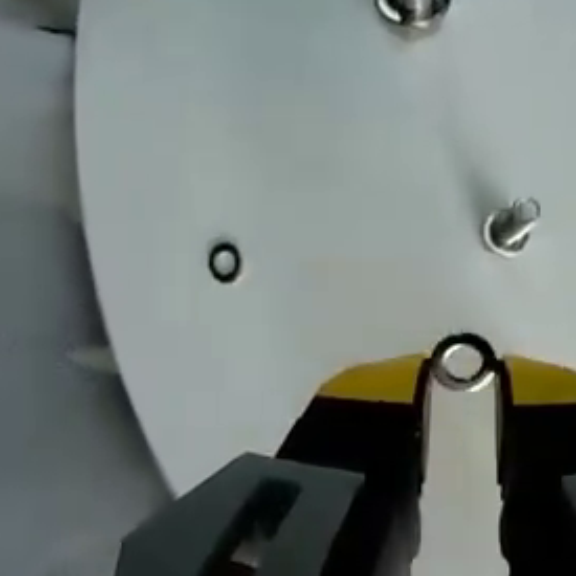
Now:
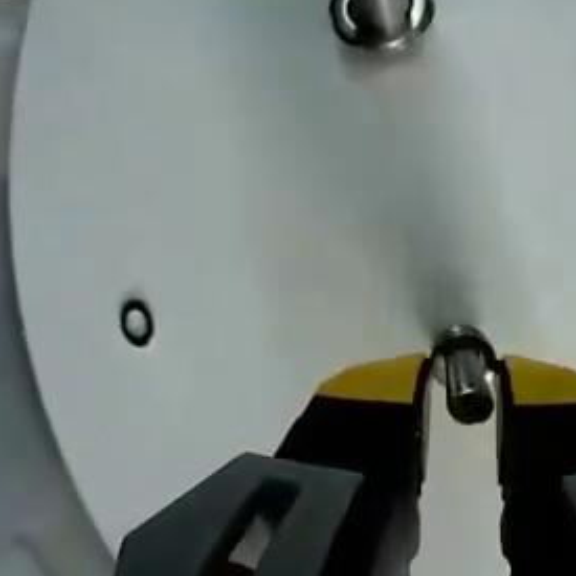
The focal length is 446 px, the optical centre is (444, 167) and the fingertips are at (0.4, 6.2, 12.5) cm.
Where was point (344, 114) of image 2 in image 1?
[386, 85]
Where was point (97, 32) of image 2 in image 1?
[157, 36]
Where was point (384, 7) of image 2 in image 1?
out of view
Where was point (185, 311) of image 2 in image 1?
[272, 252]
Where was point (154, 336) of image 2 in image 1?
[242, 273]
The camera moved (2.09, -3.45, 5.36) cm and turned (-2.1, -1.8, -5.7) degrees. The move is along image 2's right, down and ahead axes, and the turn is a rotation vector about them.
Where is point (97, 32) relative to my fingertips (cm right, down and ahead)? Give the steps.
In image 1: (157, 36)
Lens distortion: too large to triangulate
Depth ≈ 16.8 cm
Right of the camera ≈ -17.7 cm
Down from the camera ≈ -6.9 cm
From the fingertips = (right, down, depth) - fingertips = (-17.7, -6.9, 16.8) - (0.4, 6.2, 12.5) = (-18.1, -13.1, 4.3) cm
Between the fingers? no
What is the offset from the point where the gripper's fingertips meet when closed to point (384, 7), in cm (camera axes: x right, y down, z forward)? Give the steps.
In image 1: out of view, so can't triangulate
Depth ≈ 13.2 cm
Right of the camera ≈ -1.9 cm
Down from the camera ≈ -5.0 cm
From the fingertips = (right, down, depth) - fingertips = (-1.9, -5.0, 13.2) - (0.4, 6.2, 12.5) = (-2.3, -11.2, 0.7) cm
Between the fingers? no
